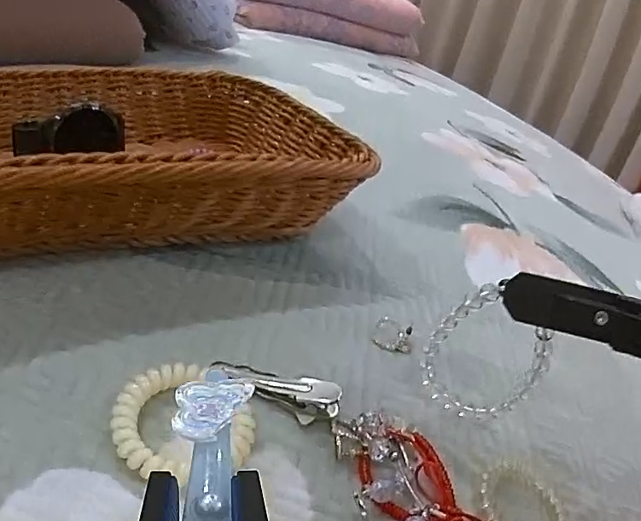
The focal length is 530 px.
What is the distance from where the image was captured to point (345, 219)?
1.260 feet

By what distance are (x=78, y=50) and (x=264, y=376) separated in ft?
1.81

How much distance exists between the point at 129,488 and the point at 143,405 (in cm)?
3.7

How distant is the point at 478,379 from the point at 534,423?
4.0cm

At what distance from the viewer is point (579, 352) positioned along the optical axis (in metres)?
0.34

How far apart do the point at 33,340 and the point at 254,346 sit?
0.10 m

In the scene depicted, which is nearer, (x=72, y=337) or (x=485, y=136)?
(x=72, y=337)

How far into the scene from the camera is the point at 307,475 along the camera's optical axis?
187mm

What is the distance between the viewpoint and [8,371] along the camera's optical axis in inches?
6.97

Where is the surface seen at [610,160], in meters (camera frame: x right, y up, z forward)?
(1.038, 0.387, 1.647)

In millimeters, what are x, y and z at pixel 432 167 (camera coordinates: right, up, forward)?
(127, 105, 580)

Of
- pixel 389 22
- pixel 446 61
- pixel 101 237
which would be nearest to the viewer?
pixel 101 237

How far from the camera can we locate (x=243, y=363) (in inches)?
8.85

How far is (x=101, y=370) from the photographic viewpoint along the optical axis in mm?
195

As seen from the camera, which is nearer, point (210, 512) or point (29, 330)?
point (210, 512)

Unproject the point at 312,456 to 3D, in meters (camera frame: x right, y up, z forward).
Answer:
(-0.001, -0.076, 0.196)

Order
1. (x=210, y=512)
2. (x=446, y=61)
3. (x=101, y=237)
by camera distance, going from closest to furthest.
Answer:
(x=210, y=512) < (x=101, y=237) < (x=446, y=61)

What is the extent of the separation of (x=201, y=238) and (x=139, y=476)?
15.6cm

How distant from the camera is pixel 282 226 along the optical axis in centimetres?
31.6

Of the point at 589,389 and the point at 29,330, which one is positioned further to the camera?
the point at 589,389

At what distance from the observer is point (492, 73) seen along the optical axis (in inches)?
77.46

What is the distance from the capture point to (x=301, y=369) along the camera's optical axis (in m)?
0.23

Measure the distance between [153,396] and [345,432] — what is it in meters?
0.08
